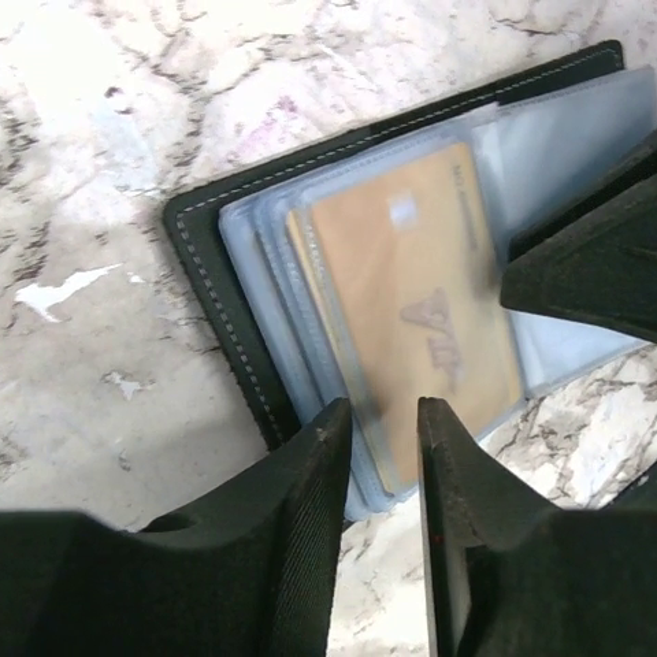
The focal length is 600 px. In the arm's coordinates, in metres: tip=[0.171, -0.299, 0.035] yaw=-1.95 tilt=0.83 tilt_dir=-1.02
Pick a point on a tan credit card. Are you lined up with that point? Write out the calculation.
Tan credit card: pixel (393, 240)
Spot straight below the gripper: (362, 396)
Offset right in the picture ~ 0.009 m
Offset up in the picture ~ 0.041 m
Picture right, in the arm's axes = (cos(yaw), sin(yaw)) = (cos(-1.95), sin(-1.95)) = (-0.370, -0.929)
Picture up, in the arm's axes = (-sin(yaw), cos(yaw)) = (0.929, -0.370)
Move = offset right * picture right + offset up * picture up = 0.009 * (-0.370, -0.929) + 0.041 * (0.929, -0.370) = (0.035, -0.024) m
New position = tip + move = (0.171, -0.299) + (0.035, -0.024) = (0.206, -0.323) m
Distance to move = sqrt(0.035**2 + (-0.024)**2) = 0.042 m
Lined up (within 0.02 m)? 0.042 >= 0.02, so no
